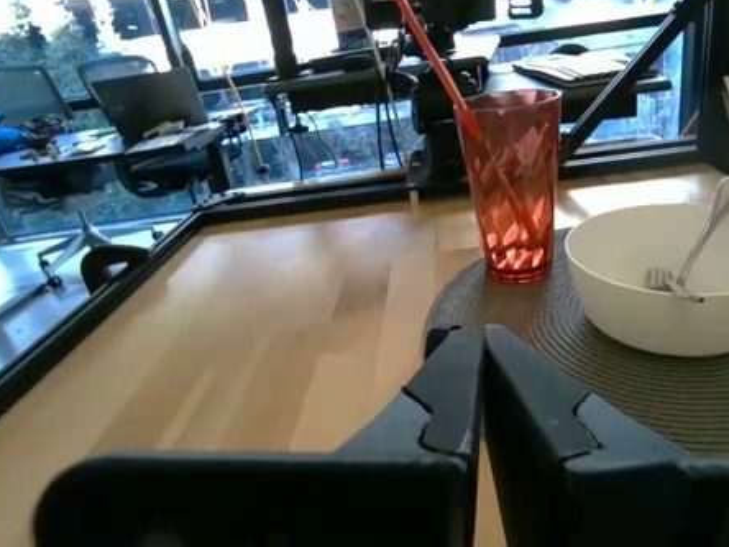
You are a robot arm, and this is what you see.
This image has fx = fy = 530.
1. How long is the cup at (509, 153), measured along its longest visible side (cm)?
About 17.0 cm.
2. width check, the cup at (509, 153) vs 3 cm: is it wider
Answer yes or no.
Yes.
3. what is distance between the bowl at (629, 240) and the cup at (509, 153)
(in cm)
About 11.8 cm.
4. distance from camera to the bowl at (629, 240) (cm)?
About 42.4 cm.
